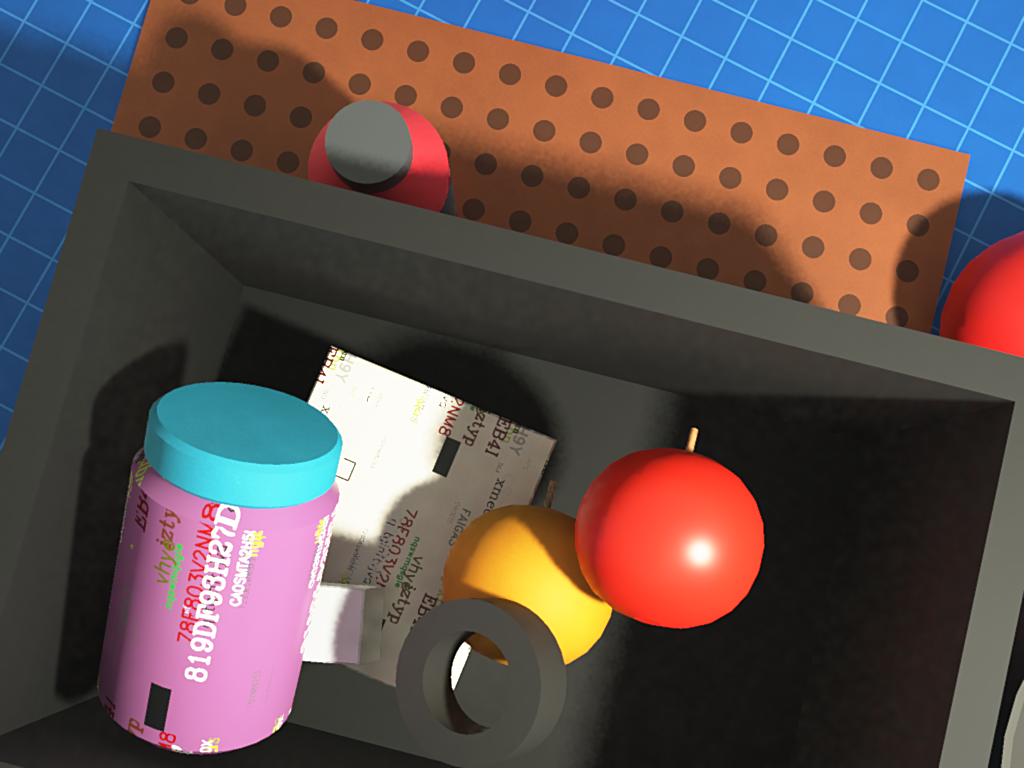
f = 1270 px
camera distance the cube at (346, 624) minus the jar at (218, 566) = 7 centimeters
depth at the point at (389, 608) = 48 centimeters
lens-to-point at (900, 510) distance = 46 centimeters
the point at (693, 616) depth (from camera) = 40 centimeters
